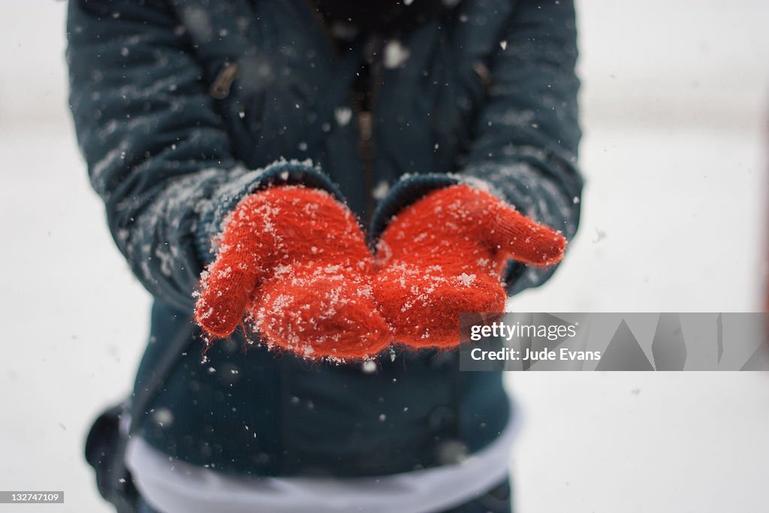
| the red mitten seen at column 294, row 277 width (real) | 0.11m. |
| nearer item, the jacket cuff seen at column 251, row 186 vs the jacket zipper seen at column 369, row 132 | The jacket cuff. |
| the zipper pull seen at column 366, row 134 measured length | 0.05m. |
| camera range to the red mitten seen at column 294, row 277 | 0.59m. |
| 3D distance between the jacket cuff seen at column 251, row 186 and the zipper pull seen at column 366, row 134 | 0.18m. |
